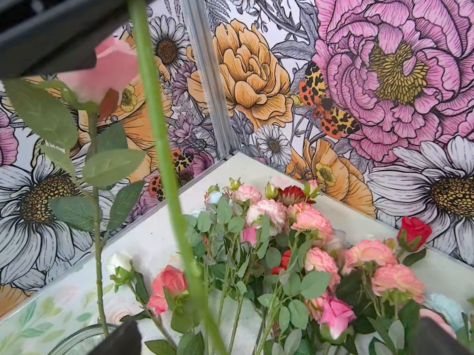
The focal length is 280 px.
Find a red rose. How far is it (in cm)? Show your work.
Pixel: (416, 231)
Opposite edges: (403, 248), (420, 220)
Size in the image = √((420 - 403)² + (248 - 220)²) = 33 px
Real size ≈ 5.9 cm
Distance = focal length · real size / size in the image = 280 · 5.9 / 33 = 50.1 cm
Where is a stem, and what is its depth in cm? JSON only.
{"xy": [136, 2], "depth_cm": 7.6}
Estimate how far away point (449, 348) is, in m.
0.077
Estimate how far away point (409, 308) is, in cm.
40.4
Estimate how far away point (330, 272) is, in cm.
43.9
